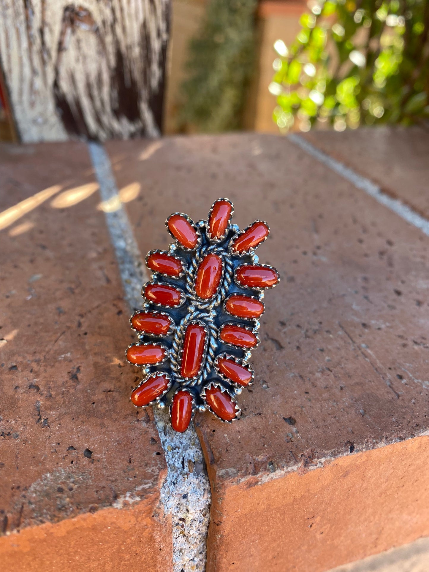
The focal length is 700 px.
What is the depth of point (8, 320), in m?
0.160
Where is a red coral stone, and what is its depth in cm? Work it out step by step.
Pixel: (193, 350)
Edge pixels: (188, 377), (196, 323)
Size in pixels = sqrt((196 - 188)**2 + (377 - 323)**2) = 55 px
True size ~ 1.1 cm
Distance = focal length * true size / size in pixels = 700 * 1.1 / 55 = 14.0 cm
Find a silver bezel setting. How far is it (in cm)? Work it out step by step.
Pixel: (202, 315)
Edge pixels: (191, 418), (219, 198)
Size in pixels = sqrt((219 - 191)**2 + (418 - 198)**2) = 222 px
True size ~ 4.8 cm
Distance = focal length * true size / size in pixels = 700 * 4.8 / 222 = 15.1 cm
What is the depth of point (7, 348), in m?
0.154
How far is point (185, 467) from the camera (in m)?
0.139
